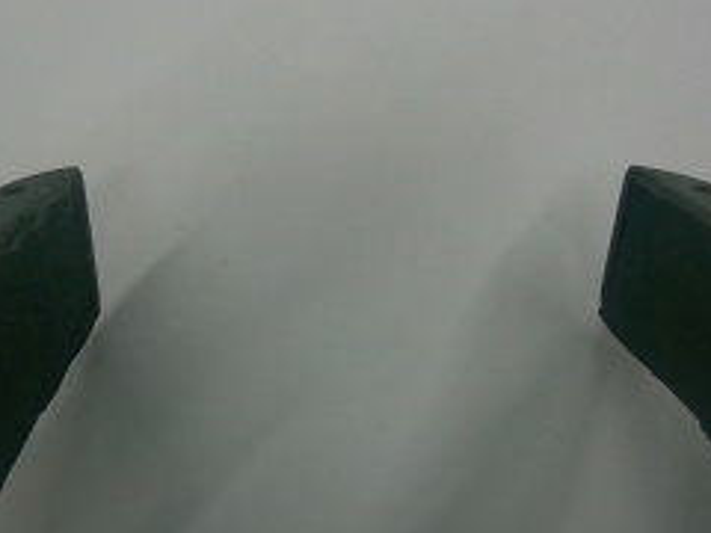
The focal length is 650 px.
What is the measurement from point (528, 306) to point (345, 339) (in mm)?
34

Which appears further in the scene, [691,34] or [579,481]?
[691,34]

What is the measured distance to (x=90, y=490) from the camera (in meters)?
0.108

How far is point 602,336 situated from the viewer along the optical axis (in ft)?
0.389

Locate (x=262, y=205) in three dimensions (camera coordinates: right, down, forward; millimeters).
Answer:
(-18, -12, 122)

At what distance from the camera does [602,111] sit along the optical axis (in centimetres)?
13.2

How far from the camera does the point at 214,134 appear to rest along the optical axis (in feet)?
0.413

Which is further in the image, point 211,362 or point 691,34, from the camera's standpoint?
point 691,34

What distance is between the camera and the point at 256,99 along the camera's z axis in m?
0.129

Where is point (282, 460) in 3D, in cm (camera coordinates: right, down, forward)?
(-1.3, 3.3, 11.0)

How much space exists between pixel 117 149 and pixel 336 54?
4.9 cm

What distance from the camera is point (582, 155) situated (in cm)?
12.9

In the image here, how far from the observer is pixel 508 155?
128 millimetres

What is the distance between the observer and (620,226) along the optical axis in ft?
0.318

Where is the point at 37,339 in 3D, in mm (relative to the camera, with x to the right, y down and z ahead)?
(-41, 9, 80)

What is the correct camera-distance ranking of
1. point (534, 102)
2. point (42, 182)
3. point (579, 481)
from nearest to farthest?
1. point (42, 182)
2. point (579, 481)
3. point (534, 102)

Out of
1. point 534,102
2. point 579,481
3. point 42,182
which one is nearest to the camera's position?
point 42,182

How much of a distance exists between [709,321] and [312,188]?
0.070m

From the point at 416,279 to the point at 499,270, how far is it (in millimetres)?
15

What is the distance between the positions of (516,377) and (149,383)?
64 millimetres

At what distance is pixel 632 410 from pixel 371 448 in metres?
0.046

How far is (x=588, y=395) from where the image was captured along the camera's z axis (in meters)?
0.116

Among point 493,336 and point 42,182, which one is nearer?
point 42,182
